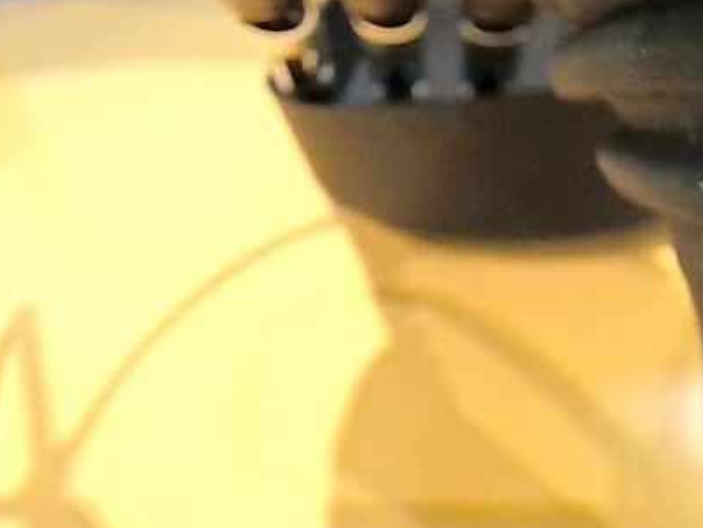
Question: If you measured straight from the point at 35,420 to the point at 515,345 with a ruler, what would you get?
1. 0.133m
2. 0.052m
3. 0.083m
Answer: 1

Question: In the actual world, the point at 490,334 is how far from the point at 455,376, in m?
Answer: 0.016m

Question: What's the range from the camera to the point at 515,345?
1. 0.261m
2. 0.036m
3. 0.135m
4. 0.069m
Answer: 3

Question: When you look at this photo, can you tell me which of the two, the point at 455,376 or the point at 518,495, is positioned farther away from the camera that took it?
1. the point at 518,495
2. the point at 455,376
Answer: 2

Question: If I'm looking through this camera, how far away is the point at 467,401?
1. 0.127m
2. 0.250m
Answer: 1

Question: Is the point at 490,334 nearer to the camera than the point at 35,420, or the other way round?
1. the point at 490,334
2. the point at 35,420
Answer: 1

